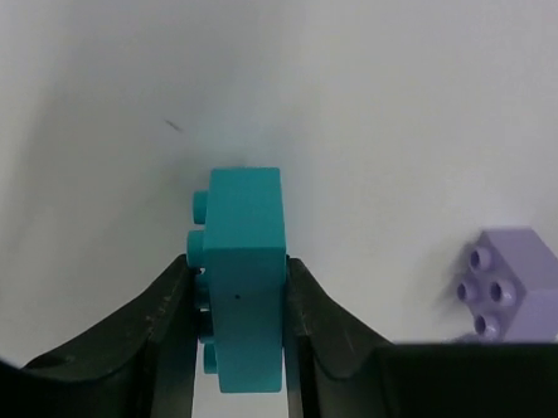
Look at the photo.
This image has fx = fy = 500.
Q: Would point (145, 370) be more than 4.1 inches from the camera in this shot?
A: no
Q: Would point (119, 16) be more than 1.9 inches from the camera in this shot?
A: yes
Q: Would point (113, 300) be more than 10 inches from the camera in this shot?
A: no
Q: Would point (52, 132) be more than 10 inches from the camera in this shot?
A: no
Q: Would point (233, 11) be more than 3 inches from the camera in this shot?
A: yes
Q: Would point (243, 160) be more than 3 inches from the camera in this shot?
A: yes
